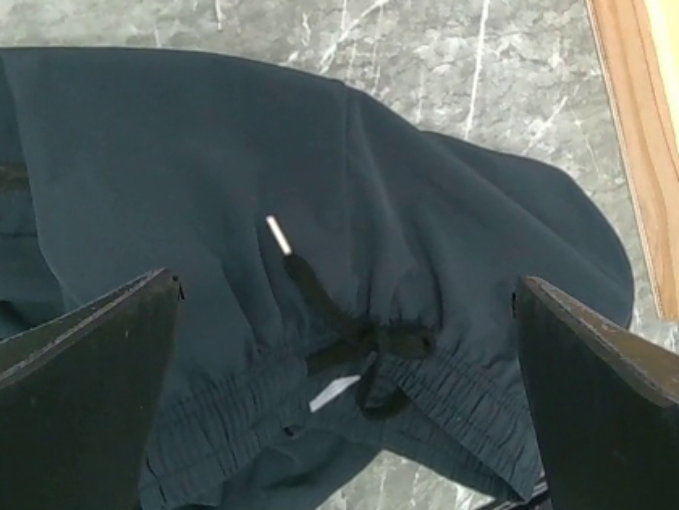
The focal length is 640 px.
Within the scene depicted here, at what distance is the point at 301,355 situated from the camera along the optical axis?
1.042 ft

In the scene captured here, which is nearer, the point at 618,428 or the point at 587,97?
the point at 618,428

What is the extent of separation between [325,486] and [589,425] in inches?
11.65

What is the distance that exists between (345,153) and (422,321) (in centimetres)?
10.1

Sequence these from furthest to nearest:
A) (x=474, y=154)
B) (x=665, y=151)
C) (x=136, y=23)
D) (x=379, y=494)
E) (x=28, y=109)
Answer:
(x=665, y=151) → (x=379, y=494) → (x=474, y=154) → (x=136, y=23) → (x=28, y=109)

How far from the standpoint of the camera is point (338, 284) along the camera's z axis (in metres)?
0.319

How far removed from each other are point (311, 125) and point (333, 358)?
119 mm

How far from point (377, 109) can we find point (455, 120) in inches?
4.68

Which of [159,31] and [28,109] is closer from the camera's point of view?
[28,109]

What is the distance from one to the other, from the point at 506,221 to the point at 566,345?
0.788ft

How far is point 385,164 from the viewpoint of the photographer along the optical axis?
322mm

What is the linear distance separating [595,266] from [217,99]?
0.227 meters

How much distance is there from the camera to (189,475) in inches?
10.43

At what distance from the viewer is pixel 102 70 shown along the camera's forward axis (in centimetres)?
27.9

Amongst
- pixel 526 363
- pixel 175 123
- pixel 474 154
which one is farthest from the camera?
pixel 474 154

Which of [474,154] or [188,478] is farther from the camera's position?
[474,154]

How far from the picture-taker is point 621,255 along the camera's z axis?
1.206 feet

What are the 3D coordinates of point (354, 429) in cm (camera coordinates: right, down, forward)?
(0.9, 9.9, 36.8)

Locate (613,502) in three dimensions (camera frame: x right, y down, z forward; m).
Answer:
(0.039, 0.035, 0.090)

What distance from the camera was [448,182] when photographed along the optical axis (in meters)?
0.335

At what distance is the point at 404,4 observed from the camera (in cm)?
40.6

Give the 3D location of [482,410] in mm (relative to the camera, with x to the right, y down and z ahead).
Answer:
(78, 84, 347)

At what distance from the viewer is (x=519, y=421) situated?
348mm
